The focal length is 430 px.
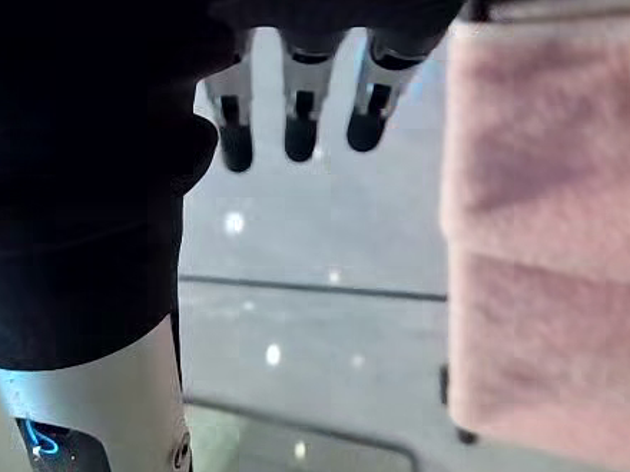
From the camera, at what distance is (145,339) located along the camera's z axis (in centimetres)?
7.5

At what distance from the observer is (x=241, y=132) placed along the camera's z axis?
0.540 ft

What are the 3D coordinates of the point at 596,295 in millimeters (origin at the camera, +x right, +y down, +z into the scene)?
(170, 36, 261)

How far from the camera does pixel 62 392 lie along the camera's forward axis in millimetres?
72

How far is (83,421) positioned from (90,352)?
0.055ft

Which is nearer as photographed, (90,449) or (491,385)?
(90,449)

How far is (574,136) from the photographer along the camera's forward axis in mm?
257

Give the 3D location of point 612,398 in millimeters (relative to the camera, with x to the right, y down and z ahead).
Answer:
(190, 103, 278)

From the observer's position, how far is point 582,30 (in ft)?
0.747

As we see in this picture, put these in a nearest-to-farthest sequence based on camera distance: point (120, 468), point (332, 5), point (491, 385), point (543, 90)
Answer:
point (332, 5) < point (120, 468) < point (543, 90) < point (491, 385)

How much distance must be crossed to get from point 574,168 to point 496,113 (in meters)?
0.059

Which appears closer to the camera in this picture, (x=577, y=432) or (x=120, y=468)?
(x=120, y=468)

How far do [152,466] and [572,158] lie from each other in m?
0.276

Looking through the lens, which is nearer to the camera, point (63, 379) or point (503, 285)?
point (63, 379)

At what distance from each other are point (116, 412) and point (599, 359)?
0.966 feet

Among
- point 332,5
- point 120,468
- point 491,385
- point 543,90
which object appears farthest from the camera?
point 491,385

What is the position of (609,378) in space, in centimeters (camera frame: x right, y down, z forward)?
(18.6, 9.0, 27.5)

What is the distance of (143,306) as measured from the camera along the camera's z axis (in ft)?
0.229

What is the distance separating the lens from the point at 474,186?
290mm

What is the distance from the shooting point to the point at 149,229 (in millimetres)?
61

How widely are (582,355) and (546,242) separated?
0.076 metres

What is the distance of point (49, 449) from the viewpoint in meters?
0.080

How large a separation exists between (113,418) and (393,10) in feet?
0.282
